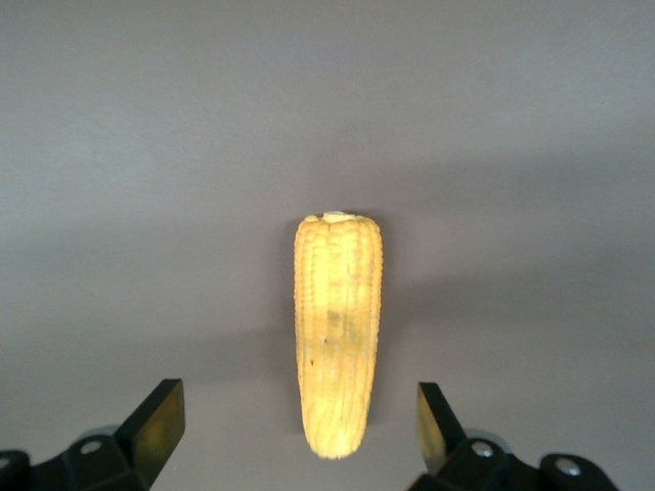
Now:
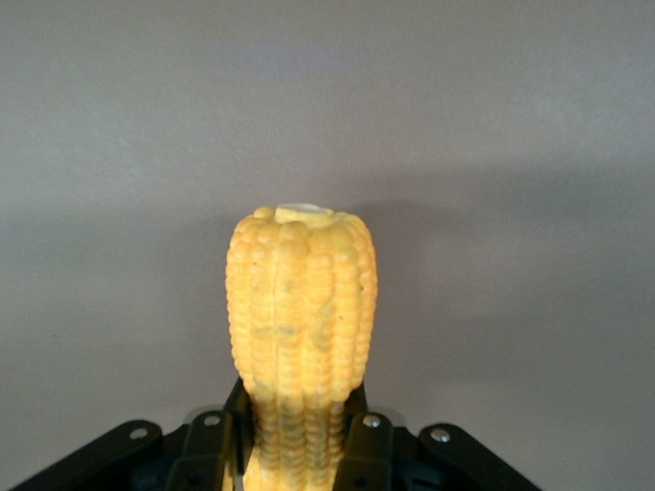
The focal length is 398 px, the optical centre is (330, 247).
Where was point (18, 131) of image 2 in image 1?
[56, 134]
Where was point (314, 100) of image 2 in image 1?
[282, 94]
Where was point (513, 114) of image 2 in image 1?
[433, 94]
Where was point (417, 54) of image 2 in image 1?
[356, 54]
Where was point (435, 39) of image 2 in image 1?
[369, 41]
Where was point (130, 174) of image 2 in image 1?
[144, 161]
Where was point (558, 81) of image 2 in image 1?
[465, 67]
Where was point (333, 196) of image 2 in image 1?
[302, 167]
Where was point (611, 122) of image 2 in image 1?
[508, 95]
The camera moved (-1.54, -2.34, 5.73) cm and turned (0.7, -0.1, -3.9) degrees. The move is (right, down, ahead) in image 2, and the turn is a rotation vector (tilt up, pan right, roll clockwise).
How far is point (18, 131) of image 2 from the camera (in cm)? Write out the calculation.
Match in image 1: (56, 134)
Lens distortion: small
With the camera's turn undone = (56, 134) rotated by (-0.7, 0.1, 3.9) degrees = (66, 121)
Disparity in x = 66 - 18 = 48 px
Pixels from centre = 66 - 330 = -264 px
Depth = (focal length * move right - pixels from centre * move ahead) / disparity = (398 * (-1.54) - (-264) * 5.73) / 48 = (-612.92 - (-1512.72)) / 48 = 899.8 / 48 = 18.7 cm
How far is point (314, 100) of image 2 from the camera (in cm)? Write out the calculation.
Match in image 1: (282, 94)
Lens distortion: small
With the camera's turn undone = (282, 94) rotated by (-0.7, 0.1, 3.9) degrees = (293, 97)
Disparity in x = 293 - 314 = -21 px
Pixels from centre = 293 - 330 = -37 px
Depth = (focal length * move right - pixels from centre * move ahead) / disparity = (398 * (-1.54) - (-37) * 5.73) / (-21) = (-612.92 - (-212.01)) / (-21) = -400.91 / (-21) = 19.1 cm
